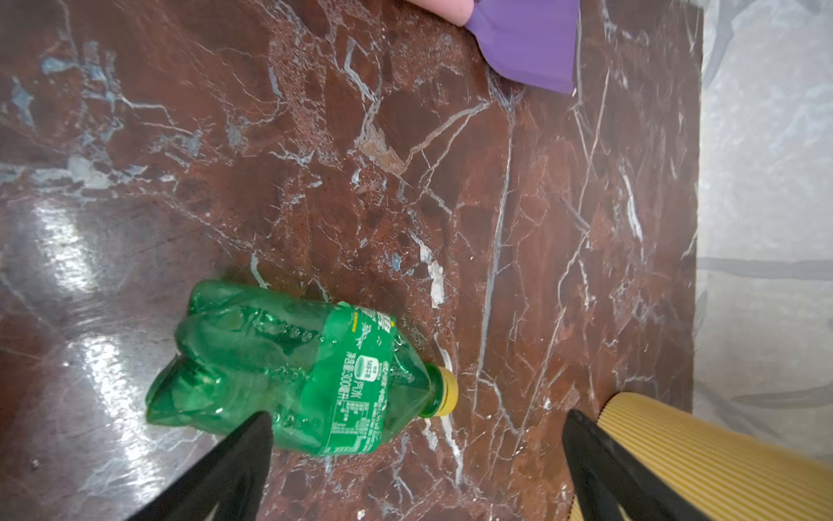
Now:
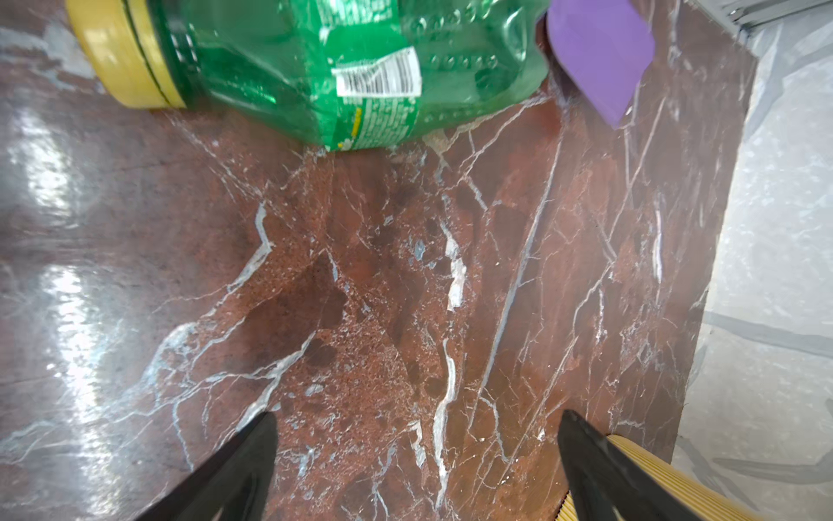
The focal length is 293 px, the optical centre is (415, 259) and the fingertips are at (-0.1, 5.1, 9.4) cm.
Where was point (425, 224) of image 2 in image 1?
[397, 238]
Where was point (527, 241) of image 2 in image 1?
[496, 232]
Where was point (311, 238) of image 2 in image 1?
[299, 272]
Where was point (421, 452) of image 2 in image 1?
[433, 436]
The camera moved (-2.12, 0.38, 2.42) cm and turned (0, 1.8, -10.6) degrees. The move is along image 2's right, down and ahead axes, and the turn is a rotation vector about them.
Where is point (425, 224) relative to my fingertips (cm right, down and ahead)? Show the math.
Same point in image 1: (397, 238)
Lens distortion: small
Without the rotation = (397, 238) rotated by (0, -1.8, 10.6) degrees = (392, 234)
Disparity in x = 392 - 425 = -33 px
Pixels from centre = 392 - 415 = -23 px
Depth = (focal length * move right - pixels from centre * move ahead) / disparity = (293 * (-2.12) - (-23) * 2.42) / (-33) = (-621.16 - (-55.66)) / (-33) = -565.5 / (-33) = 17.1 cm
Right of the camera = (x - centre x) * depth / focal length = (425 - 415) * 17.1 / 293 = 0.6 cm
Down from the camera = (y - centre y) * depth / focal length = (224 - 259) * 17.1 / 293 = -2.0 cm
From the fingertips = (right, down, depth) - fingertips = (0.6, -2.0, 17.1) - (-0.1, 5.1, 9.4) = (0.7, -7.1, 7.7) cm
Between the fingers? no
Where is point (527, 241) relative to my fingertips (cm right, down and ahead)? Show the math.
Same point in image 1: (496, 232)
Lens distortion: small
Without the rotation = (496, 232) rotated by (0, -1.8, 10.6) degrees = (490, 247)
Disparity in x = 490 - 527 = -37 px
Pixels from centre = 490 - 415 = 75 px
Depth = (focal length * move right - pixels from centre * move ahead) / disparity = (293 * (-2.12) - 75 * 2.42) / (-37) = (-621.16 - 181.5) / (-37) = -802.66 / (-37) = 21.7 cm
Right of the camera = (x - centre x) * depth / focal length = (527 - 415) * 21.7 / 293 = 8.3 cm
Down from the camera = (y - centre y) * depth / focal length = (241 - 259) * 21.7 / 293 = -1.3 cm
From the fingertips = (right, down, depth) - fingertips = (8.3, -1.3, 21.7) - (-0.1, 5.1, 9.4) = (8.4, -6.4, 12.3) cm
Between the fingers? no
